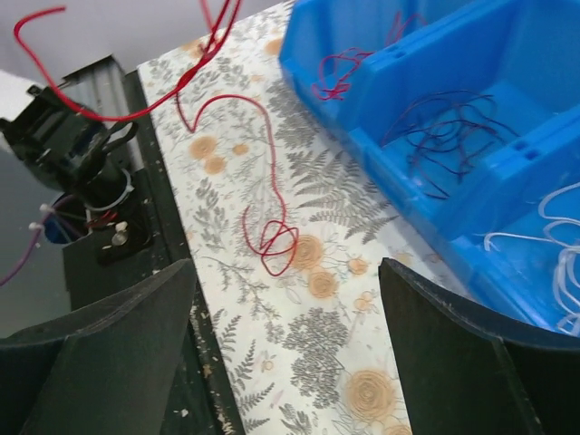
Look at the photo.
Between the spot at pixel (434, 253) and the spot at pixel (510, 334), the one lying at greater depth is the spot at pixel (434, 253).
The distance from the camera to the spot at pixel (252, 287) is 36.4 centimetres.
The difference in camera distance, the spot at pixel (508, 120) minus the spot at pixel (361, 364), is 9.3 centimetres.
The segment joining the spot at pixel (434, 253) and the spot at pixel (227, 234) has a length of 22.0 centimetres.
